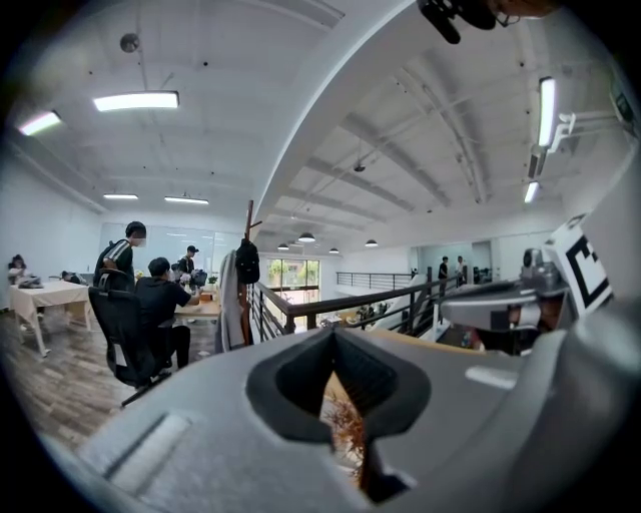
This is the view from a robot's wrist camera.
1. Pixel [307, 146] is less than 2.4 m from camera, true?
Yes
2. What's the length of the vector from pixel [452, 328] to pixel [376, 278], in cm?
397.9 cm
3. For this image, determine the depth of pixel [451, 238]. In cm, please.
464.9 cm
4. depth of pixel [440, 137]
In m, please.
1.974 m
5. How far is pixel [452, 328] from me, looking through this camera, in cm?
223.9 cm
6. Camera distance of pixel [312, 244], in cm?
653.9 cm
